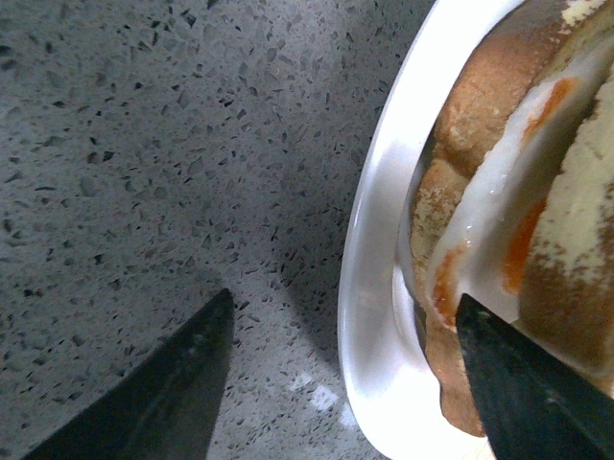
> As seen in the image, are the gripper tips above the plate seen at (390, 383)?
yes
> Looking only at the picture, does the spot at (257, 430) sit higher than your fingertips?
no
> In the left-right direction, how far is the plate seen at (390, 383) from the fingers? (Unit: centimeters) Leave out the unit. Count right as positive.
1.5
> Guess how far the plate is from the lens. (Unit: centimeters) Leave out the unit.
11.6
